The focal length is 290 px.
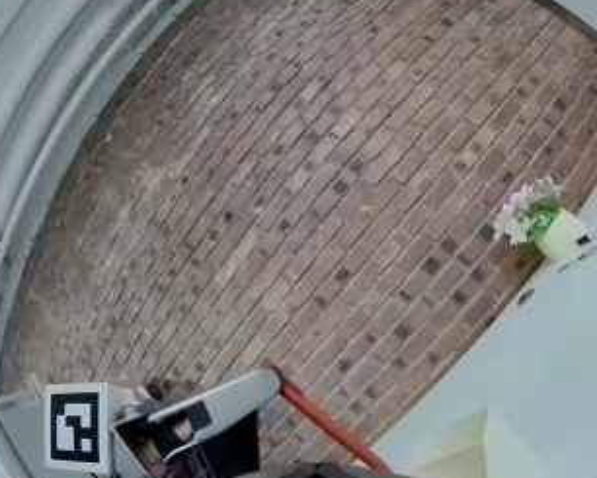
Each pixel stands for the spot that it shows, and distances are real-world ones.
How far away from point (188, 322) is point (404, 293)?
0.703 meters

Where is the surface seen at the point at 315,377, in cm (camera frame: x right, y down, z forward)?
(4.6, 40.0, 79.1)

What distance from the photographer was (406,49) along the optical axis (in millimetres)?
912

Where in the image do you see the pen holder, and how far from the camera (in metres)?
[492, 453], 0.184 metres

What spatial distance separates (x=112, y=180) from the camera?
1.166 metres

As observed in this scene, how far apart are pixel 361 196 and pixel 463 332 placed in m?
0.479

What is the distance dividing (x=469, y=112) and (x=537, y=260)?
479 mm

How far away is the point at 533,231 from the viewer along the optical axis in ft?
1.908

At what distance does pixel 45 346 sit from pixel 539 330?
190.6cm

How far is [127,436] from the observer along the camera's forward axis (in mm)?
166

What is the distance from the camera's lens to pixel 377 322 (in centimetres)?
77.3

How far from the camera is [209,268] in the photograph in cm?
95.3

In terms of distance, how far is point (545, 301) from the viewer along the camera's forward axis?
0.492 meters

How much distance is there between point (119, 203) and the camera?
112.7 cm

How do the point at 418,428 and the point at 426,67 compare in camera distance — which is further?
the point at 426,67

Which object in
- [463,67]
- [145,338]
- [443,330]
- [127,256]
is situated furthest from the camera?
[127,256]

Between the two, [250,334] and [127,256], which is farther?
[127,256]

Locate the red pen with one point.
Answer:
(326, 426)

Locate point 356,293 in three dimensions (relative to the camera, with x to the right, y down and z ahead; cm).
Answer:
(16.1, 14.9, 80.6)
